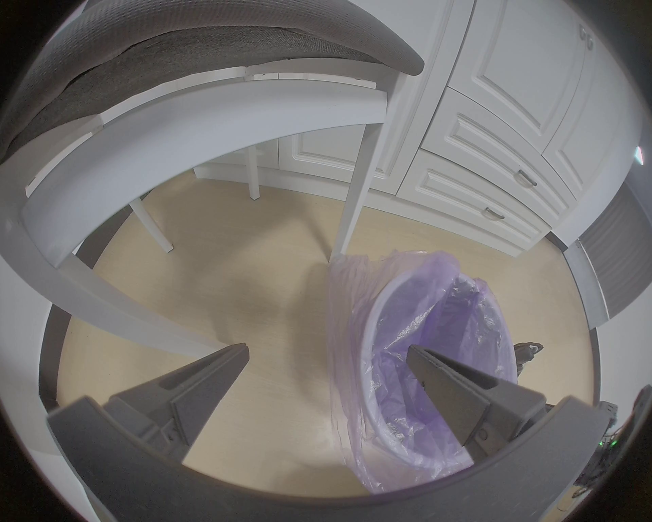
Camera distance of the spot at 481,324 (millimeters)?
176
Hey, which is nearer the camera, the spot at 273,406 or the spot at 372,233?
spot at 273,406
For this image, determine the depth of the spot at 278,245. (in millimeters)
483
